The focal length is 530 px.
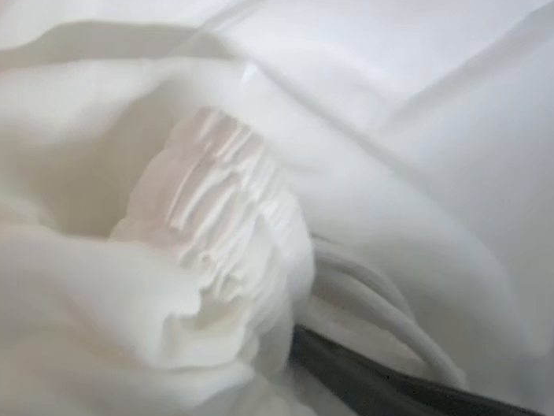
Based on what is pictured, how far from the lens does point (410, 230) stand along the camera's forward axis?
0.229 metres

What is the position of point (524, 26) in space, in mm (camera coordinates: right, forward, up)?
(91, 265, 68)

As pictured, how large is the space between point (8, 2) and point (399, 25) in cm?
14.1

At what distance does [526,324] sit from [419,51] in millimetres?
132

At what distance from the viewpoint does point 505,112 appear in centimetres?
26.4

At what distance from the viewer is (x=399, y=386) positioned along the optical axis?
0.164m

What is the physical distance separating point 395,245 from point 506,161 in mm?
71

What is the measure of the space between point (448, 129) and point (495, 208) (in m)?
0.044

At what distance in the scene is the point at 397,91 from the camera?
0.221 meters

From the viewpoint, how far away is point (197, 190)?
0.418 feet

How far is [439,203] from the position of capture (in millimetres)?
240

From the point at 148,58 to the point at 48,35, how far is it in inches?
1.17

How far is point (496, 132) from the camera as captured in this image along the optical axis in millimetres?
261

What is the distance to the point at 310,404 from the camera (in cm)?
16.2

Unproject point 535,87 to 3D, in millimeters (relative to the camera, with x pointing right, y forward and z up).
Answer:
(98, 275, 46)

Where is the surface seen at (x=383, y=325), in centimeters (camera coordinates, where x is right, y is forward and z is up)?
(3.3, 20.9, -3.9)

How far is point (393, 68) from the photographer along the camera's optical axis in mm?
218
